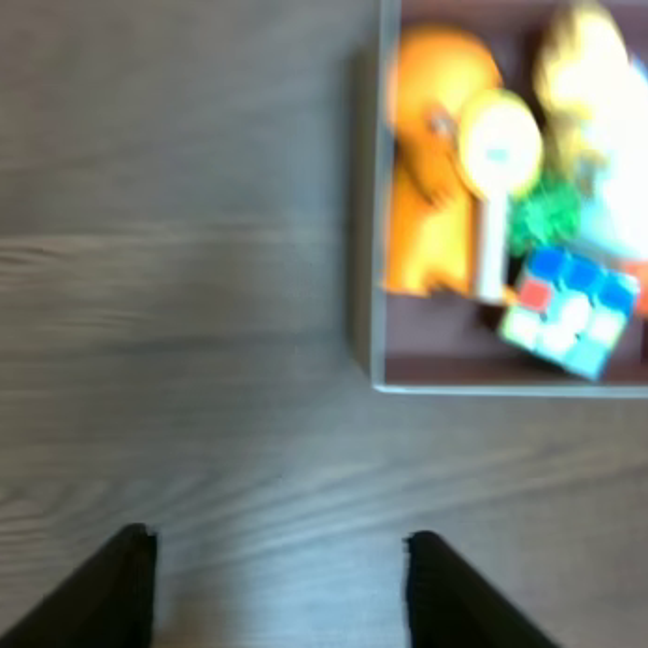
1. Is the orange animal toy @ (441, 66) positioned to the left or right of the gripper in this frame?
Right, that's it.
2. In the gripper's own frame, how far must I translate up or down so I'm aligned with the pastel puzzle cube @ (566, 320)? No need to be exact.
It's 6 centimetres down.
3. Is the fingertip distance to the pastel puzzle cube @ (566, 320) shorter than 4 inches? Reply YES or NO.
NO
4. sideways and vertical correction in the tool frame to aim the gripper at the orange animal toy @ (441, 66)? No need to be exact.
Move 8 centimetres right and 6 centimetres up.
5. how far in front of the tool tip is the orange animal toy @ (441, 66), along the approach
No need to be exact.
26 centimetres along the approach axis.
